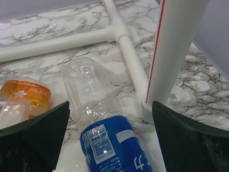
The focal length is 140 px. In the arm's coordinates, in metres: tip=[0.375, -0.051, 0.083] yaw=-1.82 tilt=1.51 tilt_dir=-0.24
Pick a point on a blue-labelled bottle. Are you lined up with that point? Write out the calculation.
Blue-labelled bottle: at (107, 143)
Spot straight below the gripper: (115, 129)
Error right in the picture: about -0.002 m
Error up in the picture: about -0.037 m
Picture right, in the arm's axes = (cos(yaw), sin(yaw)) = (cos(-1.82), sin(-1.82)) = (-0.247, -0.969)
Picture up, in the arm's axes = (-sin(yaw), cos(yaw)) = (0.969, -0.247)
Move = error right * picture right + error up * picture up = -0.002 * (-0.247, -0.969) + (-0.037) * (0.969, -0.247) = (-0.035, 0.011) m
Goal = tip + move = (0.375, -0.051) + (-0.035, 0.011) = (0.340, -0.040) m
Distance to move = sqrt((-0.035)^2 + 0.011^2) = 0.037 m
Lined up (within 0.02 m)? 0.037 >= 0.02, so no
